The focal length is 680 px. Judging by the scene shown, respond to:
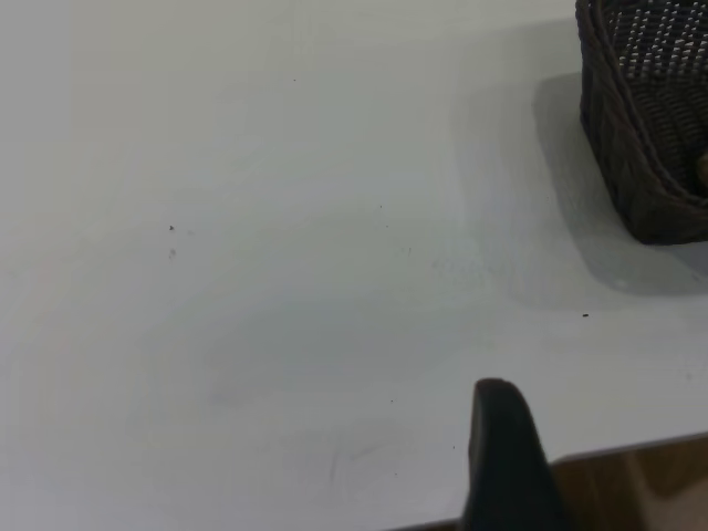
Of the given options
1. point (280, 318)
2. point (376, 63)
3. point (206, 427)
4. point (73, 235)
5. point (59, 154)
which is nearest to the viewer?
point (206, 427)

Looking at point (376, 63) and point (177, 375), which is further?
point (376, 63)

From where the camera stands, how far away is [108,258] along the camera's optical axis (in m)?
0.484

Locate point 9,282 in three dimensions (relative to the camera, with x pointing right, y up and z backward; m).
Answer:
(-0.245, -0.006, -0.476)

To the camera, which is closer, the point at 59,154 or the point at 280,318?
the point at 280,318

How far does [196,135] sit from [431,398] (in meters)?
0.276

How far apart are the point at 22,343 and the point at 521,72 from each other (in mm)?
429

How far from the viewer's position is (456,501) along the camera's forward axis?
40.5 centimetres

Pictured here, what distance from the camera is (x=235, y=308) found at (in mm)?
464

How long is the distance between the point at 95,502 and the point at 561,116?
43.1 centimetres

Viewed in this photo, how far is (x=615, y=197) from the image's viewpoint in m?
0.491

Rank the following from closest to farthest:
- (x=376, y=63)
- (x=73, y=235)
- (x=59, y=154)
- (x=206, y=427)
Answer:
(x=206, y=427)
(x=73, y=235)
(x=59, y=154)
(x=376, y=63)

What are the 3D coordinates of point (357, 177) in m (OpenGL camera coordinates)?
(-0.003, 0.073, -0.515)

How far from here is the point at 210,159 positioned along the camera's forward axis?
52.3cm

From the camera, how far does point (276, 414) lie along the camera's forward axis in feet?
1.410

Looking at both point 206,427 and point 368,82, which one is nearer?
point 206,427

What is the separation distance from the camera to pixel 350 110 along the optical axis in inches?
21.45

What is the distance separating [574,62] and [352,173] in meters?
0.214

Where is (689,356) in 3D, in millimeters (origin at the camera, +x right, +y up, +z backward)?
(215, -54, -447)

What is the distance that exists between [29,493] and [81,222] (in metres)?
0.191

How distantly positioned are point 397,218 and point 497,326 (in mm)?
108

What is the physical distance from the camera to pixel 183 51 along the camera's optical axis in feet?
1.884

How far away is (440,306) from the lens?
0.464 metres
